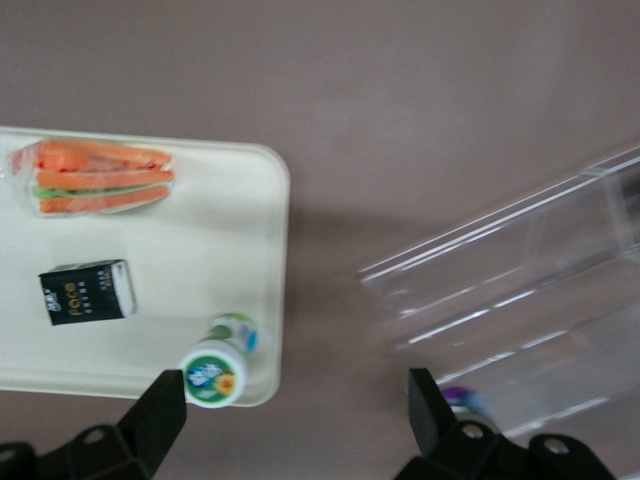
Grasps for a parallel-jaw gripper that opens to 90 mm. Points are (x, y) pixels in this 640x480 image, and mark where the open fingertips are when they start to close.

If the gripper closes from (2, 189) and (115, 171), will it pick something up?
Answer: No

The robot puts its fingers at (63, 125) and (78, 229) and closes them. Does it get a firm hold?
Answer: Yes

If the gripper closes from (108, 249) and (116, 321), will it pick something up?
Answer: Yes

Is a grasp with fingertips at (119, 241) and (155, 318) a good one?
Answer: No

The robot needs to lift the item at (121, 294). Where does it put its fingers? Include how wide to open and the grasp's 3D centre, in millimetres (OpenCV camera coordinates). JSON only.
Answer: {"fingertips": [[84, 252], [102, 324]], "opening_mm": 76, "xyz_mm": [-232, 49, 385]}

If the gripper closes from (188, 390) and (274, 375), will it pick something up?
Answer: Yes

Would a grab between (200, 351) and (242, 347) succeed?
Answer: No

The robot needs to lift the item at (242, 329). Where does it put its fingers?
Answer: [[182, 338], [260, 376]]

